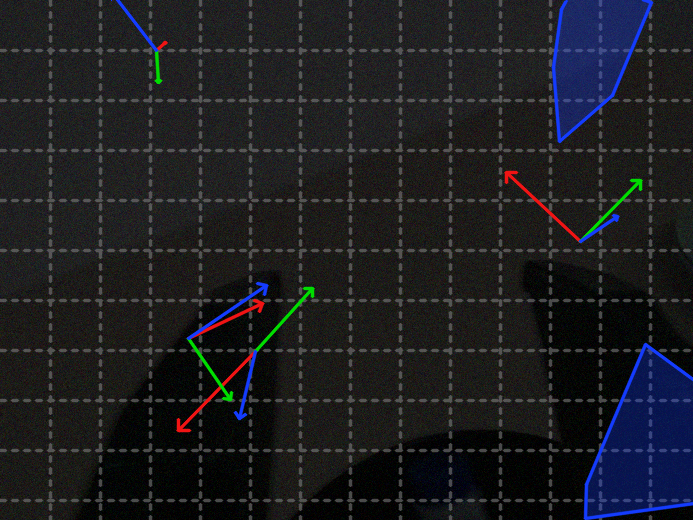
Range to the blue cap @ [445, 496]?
Relative to the camera, the blue cap @ [445, 496] sits at a depth of 18.5 cm.
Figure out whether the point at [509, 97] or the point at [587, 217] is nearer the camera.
When the point at [587, 217] and the point at [509, 97] are compared by distance to the camera, the closer is the point at [587, 217].
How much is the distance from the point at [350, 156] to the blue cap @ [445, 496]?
From the point at [350, 156] to the blue cap @ [445, 496] it is 58.5 cm.
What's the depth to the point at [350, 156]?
From the viewpoint of this photo, the point at [350, 156] is 73.8 cm away.
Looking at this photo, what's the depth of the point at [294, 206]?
Relative to the camera, the point at [294, 206] sits at a depth of 60.8 cm.
